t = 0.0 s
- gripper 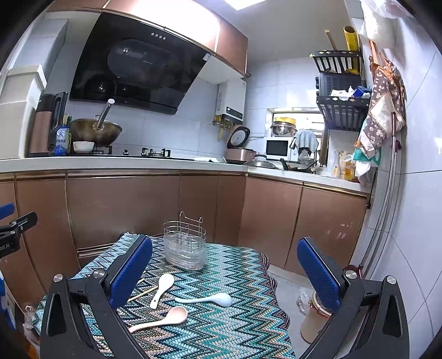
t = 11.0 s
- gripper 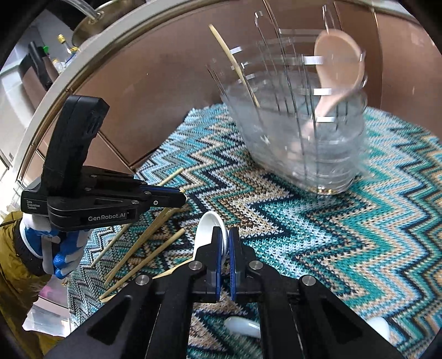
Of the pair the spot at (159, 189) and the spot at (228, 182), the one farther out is the spot at (228, 182).
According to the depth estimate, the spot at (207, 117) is 359 mm from the camera.
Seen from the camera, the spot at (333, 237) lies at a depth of 126 mm.
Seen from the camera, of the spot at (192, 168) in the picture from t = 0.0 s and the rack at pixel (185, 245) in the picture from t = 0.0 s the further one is the spot at (192, 168) in the picture from t = 0.0 s.
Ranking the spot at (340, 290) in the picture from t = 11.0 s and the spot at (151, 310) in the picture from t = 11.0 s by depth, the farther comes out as the spot at (340, 290) in the picture from t = 11.0 s.
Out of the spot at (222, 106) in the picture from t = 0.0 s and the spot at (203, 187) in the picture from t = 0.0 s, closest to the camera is the spot at (203, 187) in the picture from t = 0.0 s.
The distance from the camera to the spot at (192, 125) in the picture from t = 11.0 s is 369 mm.
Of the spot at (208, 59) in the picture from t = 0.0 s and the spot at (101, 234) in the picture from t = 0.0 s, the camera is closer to the spot at (101, 234) in the picture from t = 0.0 s.
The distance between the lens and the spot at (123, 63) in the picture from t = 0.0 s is 649 mm.
